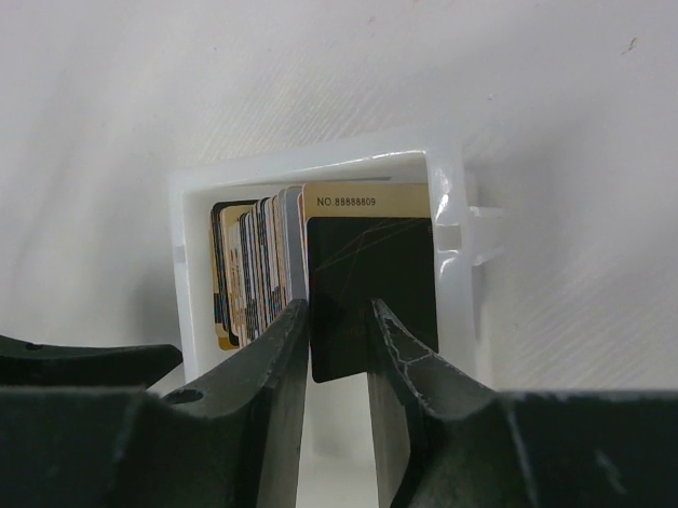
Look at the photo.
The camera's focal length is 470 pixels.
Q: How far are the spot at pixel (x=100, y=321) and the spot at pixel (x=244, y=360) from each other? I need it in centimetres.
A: 29.6 centimetres or so.
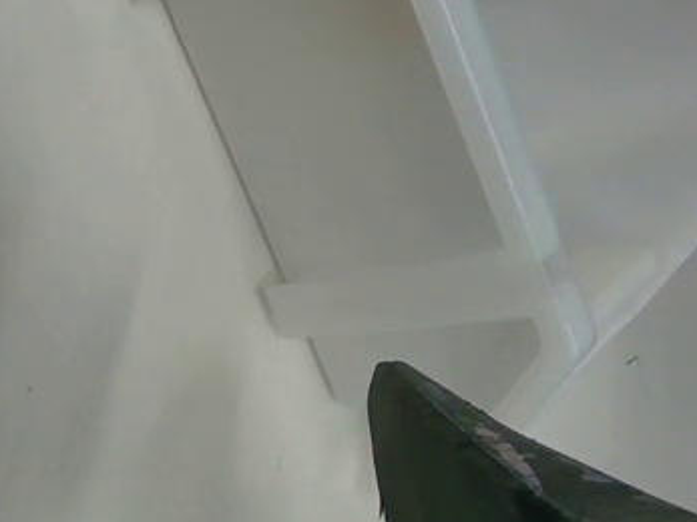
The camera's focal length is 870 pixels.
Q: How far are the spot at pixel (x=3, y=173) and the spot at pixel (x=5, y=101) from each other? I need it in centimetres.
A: 1.6 centimetres or so.
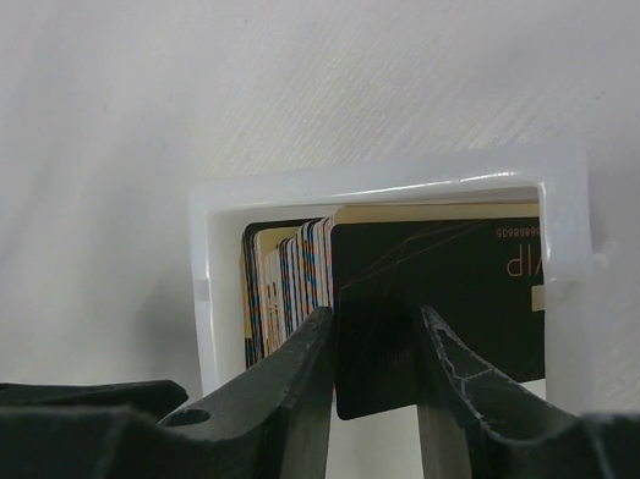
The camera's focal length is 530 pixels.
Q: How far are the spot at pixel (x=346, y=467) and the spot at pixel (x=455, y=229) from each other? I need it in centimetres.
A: 14.7 centimetres or so.
